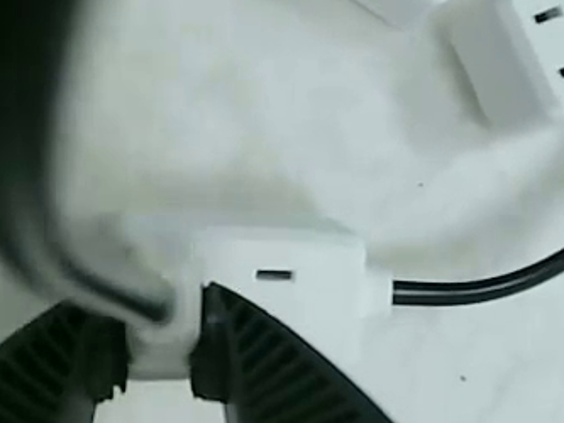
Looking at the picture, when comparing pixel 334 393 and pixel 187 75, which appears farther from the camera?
pixel 187 75

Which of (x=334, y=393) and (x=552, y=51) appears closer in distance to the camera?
(x=334, y=393)

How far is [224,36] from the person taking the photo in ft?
0.60

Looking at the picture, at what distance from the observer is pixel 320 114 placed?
189mm

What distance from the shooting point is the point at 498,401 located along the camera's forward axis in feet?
0.64

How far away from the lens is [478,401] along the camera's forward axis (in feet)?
0.64

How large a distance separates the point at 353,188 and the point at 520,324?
0.05 m

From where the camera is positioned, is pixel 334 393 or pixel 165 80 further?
pixel 165 80

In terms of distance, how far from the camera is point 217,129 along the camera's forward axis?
7.19 inches

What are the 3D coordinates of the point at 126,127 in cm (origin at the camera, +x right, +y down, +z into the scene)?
(-3.7, -2.0, 17.7)

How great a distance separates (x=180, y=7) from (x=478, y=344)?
109mm

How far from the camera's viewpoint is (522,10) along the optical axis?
180mm

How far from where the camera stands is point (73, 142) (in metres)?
0.17

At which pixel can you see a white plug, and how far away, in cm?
[154, 327], 13.2 cm

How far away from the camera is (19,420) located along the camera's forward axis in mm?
95

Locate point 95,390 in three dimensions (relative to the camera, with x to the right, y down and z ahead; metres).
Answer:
(-0.029, 0.028, 0.119)

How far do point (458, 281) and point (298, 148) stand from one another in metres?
0.05

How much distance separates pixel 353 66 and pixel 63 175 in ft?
0.25
